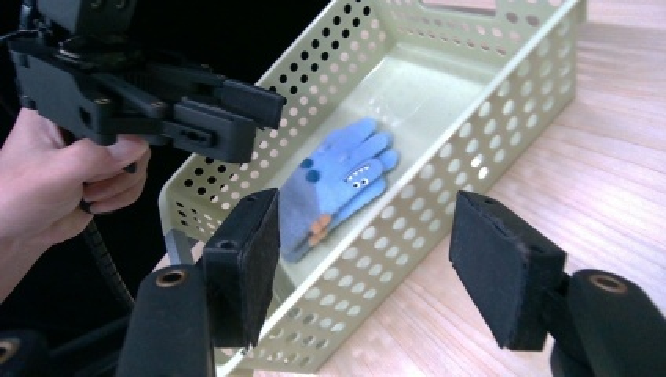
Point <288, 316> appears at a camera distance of 7 in.
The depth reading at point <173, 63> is 9 in.
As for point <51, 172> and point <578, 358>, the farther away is point <51, 172>.
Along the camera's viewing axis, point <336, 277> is 7 in out.
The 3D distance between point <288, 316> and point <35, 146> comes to 7 in.
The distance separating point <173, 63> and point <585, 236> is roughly 11 in.
